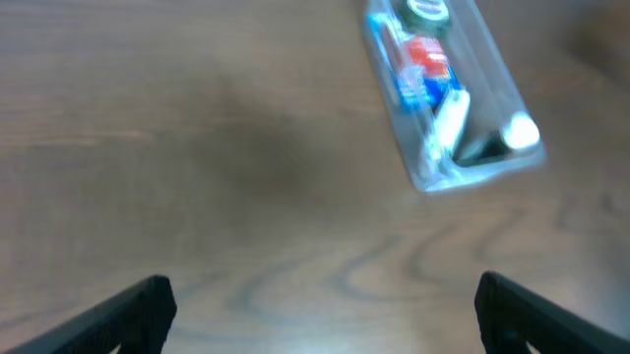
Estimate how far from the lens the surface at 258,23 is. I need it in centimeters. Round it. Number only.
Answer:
49
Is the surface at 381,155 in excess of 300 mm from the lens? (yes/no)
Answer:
yes
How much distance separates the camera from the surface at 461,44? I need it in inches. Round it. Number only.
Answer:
18
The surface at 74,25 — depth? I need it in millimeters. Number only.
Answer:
444
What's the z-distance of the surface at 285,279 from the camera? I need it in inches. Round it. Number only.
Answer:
15
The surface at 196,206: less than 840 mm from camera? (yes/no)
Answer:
yes
